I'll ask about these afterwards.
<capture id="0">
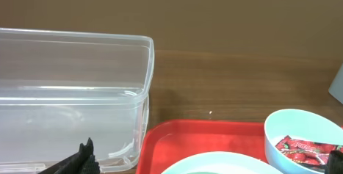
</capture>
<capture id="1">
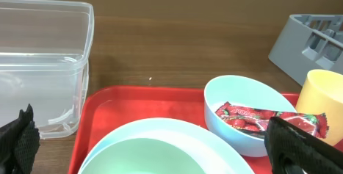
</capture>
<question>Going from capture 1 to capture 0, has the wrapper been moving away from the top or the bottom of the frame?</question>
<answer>The top.</answer>
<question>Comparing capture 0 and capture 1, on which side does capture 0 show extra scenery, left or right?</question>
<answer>Left.</answer>
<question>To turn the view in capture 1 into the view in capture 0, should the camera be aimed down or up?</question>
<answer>Up.</answer>
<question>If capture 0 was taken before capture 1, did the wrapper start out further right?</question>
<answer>Yes.</answer>
